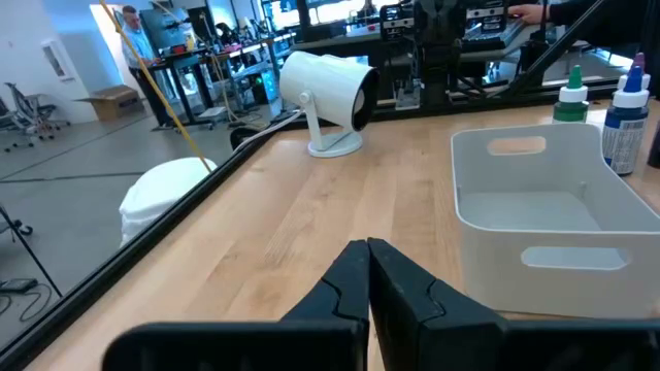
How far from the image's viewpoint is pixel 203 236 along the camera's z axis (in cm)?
44.9

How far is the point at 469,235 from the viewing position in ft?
0.770

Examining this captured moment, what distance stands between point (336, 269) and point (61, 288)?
2.334m

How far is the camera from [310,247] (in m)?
0.385

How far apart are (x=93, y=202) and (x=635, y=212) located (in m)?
3.377

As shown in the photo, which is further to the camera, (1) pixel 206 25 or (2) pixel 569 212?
(1) pixel 206 25

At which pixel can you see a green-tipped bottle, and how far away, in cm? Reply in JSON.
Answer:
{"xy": [572, 100], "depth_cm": 41.1}

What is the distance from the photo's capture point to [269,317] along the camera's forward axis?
0.993 feet

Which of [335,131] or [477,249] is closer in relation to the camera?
[477,249]

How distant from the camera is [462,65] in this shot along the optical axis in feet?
3.059

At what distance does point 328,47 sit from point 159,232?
3.213 feet

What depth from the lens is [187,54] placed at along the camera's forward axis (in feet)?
12.053

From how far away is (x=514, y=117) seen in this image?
2.044 ft

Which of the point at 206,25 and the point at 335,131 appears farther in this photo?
the point at 206,25

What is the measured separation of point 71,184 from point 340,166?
3.732 metres

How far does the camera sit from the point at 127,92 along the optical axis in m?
5.334

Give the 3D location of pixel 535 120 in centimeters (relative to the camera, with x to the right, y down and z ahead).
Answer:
(36.7, -12.5, 60.0)

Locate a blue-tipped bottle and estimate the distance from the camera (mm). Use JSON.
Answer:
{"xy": [624, 126], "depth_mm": 367}

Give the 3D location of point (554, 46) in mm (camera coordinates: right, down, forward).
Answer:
(410, -264, 612)
